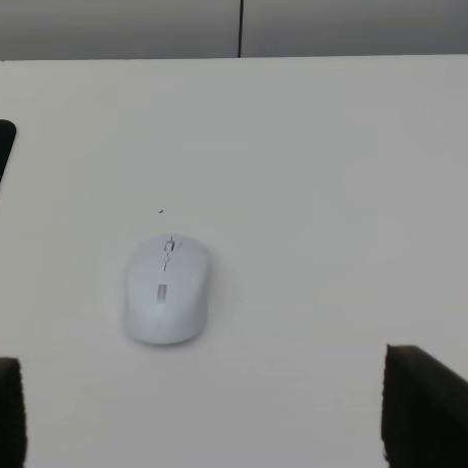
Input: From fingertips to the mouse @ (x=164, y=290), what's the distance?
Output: The Euclidean distance from the gripper fingertips to the mouse @ (x=164, y=290) is 30.6 centimeters.
